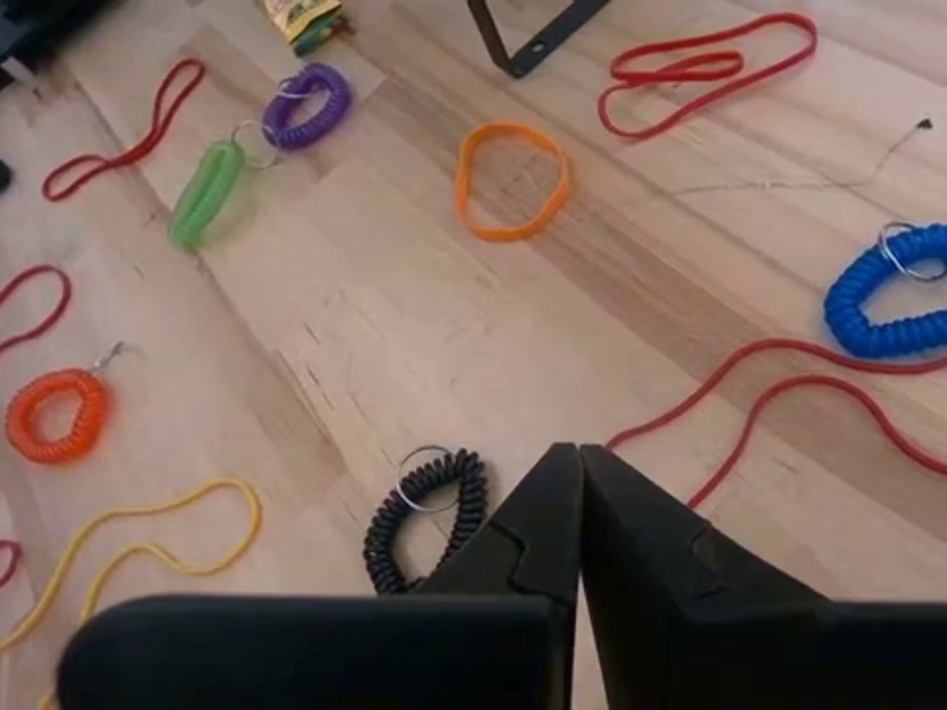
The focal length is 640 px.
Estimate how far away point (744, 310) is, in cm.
21.9
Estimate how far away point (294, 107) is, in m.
0.349
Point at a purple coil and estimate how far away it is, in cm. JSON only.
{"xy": [318, 77], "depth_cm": 34.7}
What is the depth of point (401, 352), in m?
0.257
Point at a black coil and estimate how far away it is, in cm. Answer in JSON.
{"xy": [458, 466], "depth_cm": 22.2}
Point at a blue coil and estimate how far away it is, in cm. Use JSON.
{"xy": [906, 336], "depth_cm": 19.1}
